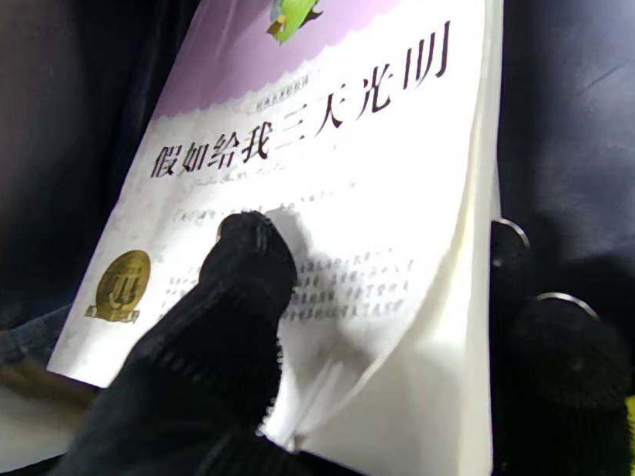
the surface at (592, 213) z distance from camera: 12.3 cm.
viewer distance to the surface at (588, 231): 12.3 cm.
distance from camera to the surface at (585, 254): 12.3 cm.
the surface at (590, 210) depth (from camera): 12.3 cm.
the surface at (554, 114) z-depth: 13.2 cm.
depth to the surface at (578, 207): 12.5 cm.
